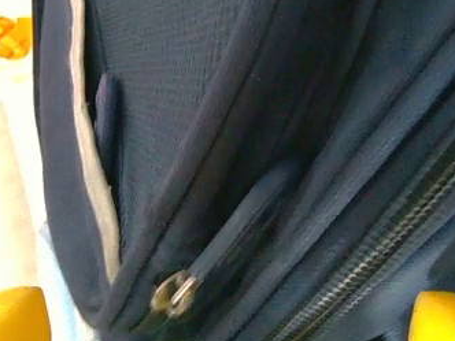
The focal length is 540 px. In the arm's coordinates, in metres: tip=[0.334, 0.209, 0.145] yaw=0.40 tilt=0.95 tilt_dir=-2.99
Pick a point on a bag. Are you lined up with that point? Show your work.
Bag: at (280, 166)
Where the gripper would land if it went straight down: (277, 297)
Error right in the picture ≈ -0.003 m
Error up in the picture ≈ 0.024 m
Picture right, in the arm's axes = (cos(yaw), sin(yaw)) = (cos(0.40), sin(0.40)) = (0.921, 0.389)
Picture up, in the arm's axes = (-sin(yaw), cos(yaw)) = (-0.389, 0.921)
Move = error right * picture right + error up * picture up = -0.003 * (0.921, 0.389) + 0.024 * (-0.389, 0.921) = (-0.012, 0.021) m
Target = tip + move = (0.334, 0.209) + (-0.012, 0.021) = (0.322, 0.230) m
Length of the move = sqrt((-0.012)^2 + 0.021^2) = 0.024 m
Lined up (within 0.02 m)? 0.024 >= 0.02, so no
